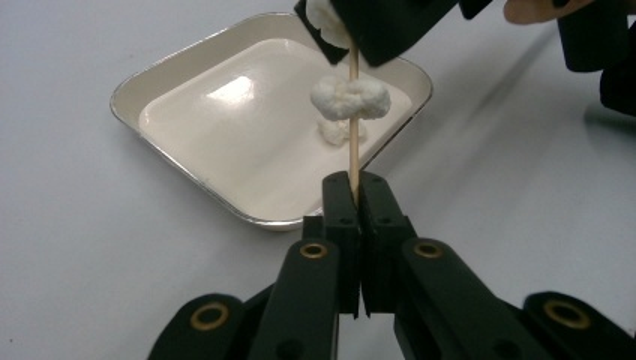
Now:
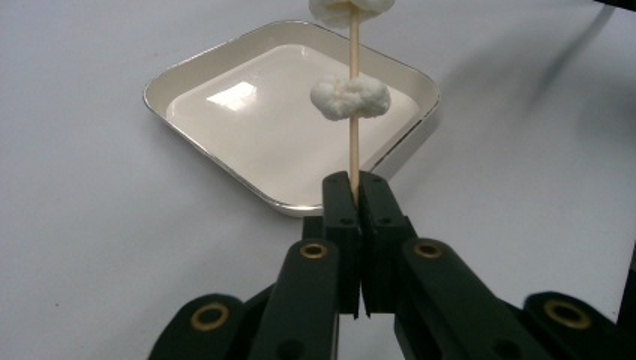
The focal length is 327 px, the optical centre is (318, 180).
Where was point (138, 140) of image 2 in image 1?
[109, 152]
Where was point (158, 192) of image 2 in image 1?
[128, 210]
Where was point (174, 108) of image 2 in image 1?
[148, 115]
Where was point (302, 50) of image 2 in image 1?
[286, 44]
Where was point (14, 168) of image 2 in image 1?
out of view
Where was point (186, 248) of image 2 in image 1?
[157, 272]
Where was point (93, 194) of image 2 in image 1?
[58, 215]
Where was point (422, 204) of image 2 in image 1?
[416, 212]
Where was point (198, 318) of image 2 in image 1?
on the gripper
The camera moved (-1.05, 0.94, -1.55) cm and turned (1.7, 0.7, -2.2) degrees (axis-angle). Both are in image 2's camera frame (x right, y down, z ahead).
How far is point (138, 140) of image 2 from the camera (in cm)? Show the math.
In image 1: (109, 152)
Lens distortion: small
Without the rotation = (109, 152) rotated by (-1.7, -0.7, 2.2) degrees = (105, 153)
Disparity in x = 105 - 138 = -33 px
Pixels from centre = 105 - 318 = -213 px
Depth = (focal length * move right - pixels from centre * move ahead) / disparity = (327 * (-1.05) - (-213) * (-1.55)) / (-33) = (-343.35 - 330.15) / (-33) = -673.5 / (-33) = 20.4 cm
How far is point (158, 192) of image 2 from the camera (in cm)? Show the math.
In image 1: (128, 210)
Lens distortion: small
Without the rotation = (128, 210) rotated by (-1.7, -0.7, 2.2) degrees = (121, 213)
Disparity in x = 121 - 158 = -37 px
Pixels from centre = 121 - 318 = -197 px
Depth = (focal length * move right - pixels from centre * move ahead) / disparity = (327 * (-1.05) - (-197) * (-1.55)) / (-37) = (-343.35 - 305.35) / (-37) = -648.7 / (-37) = 17.5 cm
